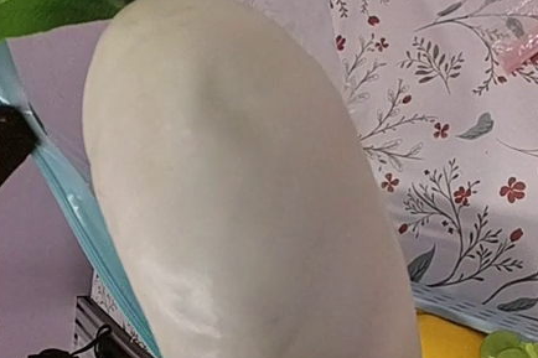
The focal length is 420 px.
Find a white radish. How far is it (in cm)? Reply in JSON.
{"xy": [234, 182], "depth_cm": 5.9}
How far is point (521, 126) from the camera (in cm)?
25.5
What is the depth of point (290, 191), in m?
0.062
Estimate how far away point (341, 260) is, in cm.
6.5
